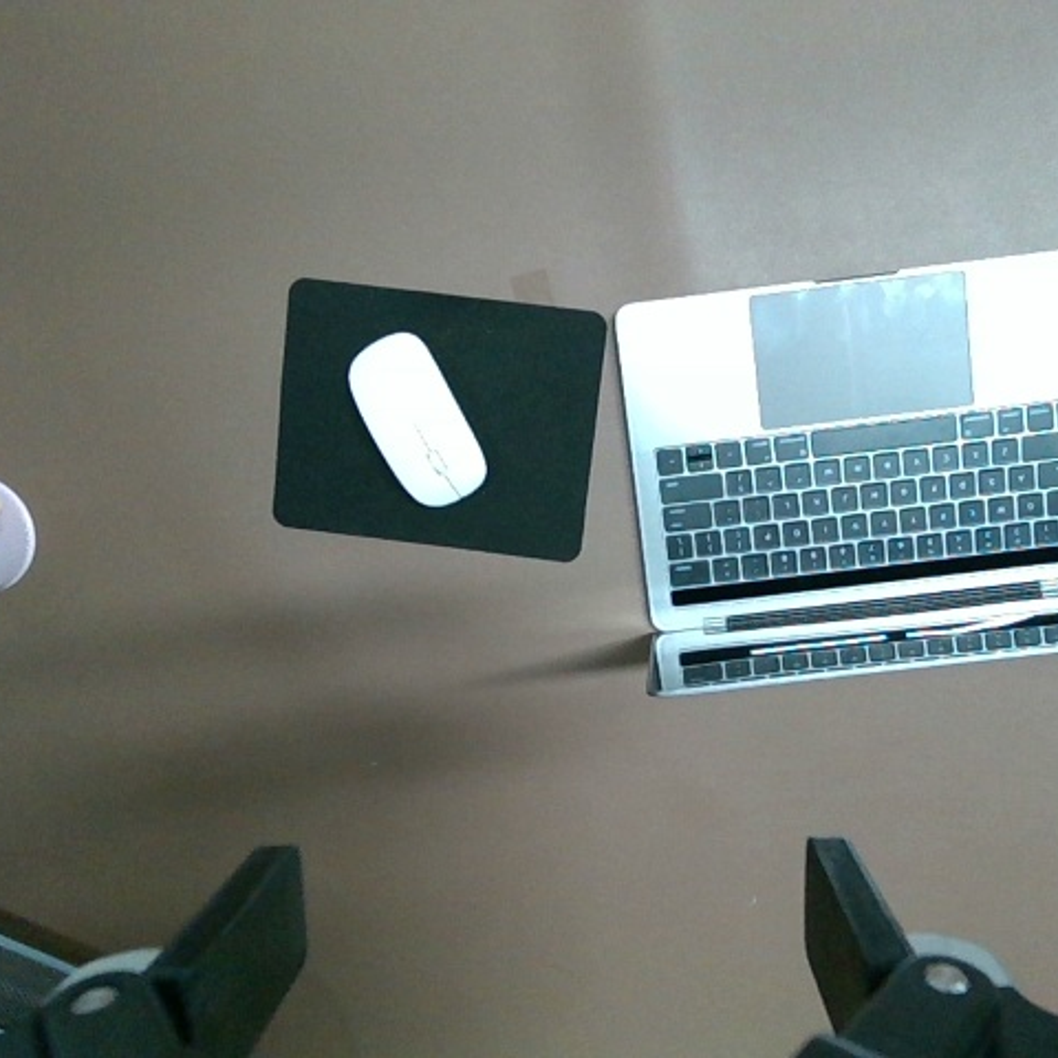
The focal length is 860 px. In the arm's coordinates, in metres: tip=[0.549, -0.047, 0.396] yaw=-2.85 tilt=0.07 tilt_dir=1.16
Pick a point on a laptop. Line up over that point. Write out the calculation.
Laptop: pixel (873, 452)
Spot straight below the gripper: (626, 545)
Error right in the image ≈ 0.158 m
Error up in the image ≈ 0.058 m
Image right, in the arm's axes = (cos(yaw), sin(yaw)) = (cos(-2.85), sin(-2.85)) = (-0.958, -0.287)
Image up, in the arm's axes = (-sin(yaw), cos(yaw)) = (0.287, -0.958)
Move = error right × image right + error up × image up = 0.158 × (-0.958, -0.287) + 0.058 × (0.287, -0.958) = (-0.135, -0.101) m
New position = tip + move = (0.549, -0.047) + (-0.135, -0.101) = (0.414, -0.148) m
Length of the move = √((-0.135)² + (-0.101)²) = 0.169 m
Lined up before moving (within 0.02 m)? 0.169 ≥ 0.02, so no
